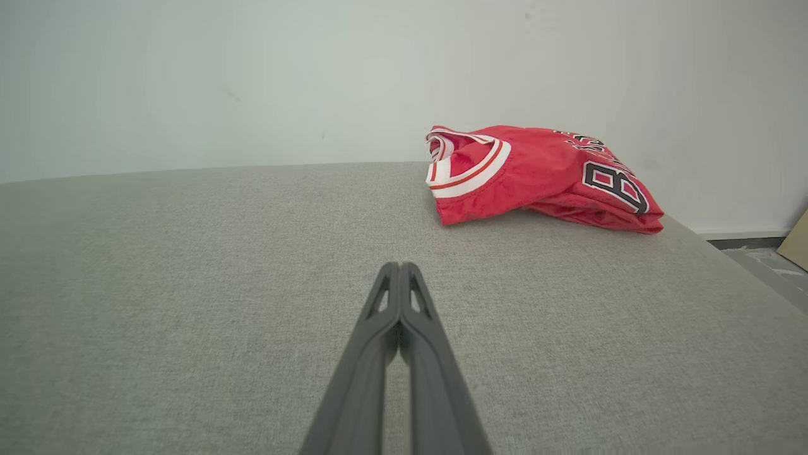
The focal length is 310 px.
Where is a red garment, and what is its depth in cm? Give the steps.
Location: (536, 174)
Edges: (427, 173), (641, 182)
Size in pixels = sqrt((641 - 427)^2 + (182 - 173)^2) = 214 px
Real size: about 19.4 cm
Distance = focal length * real size / size in pixels = 310 * 19.4 / 214 = 28.1 cm
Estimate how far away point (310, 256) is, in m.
0.261
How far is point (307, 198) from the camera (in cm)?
35.0
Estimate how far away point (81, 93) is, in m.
0.544
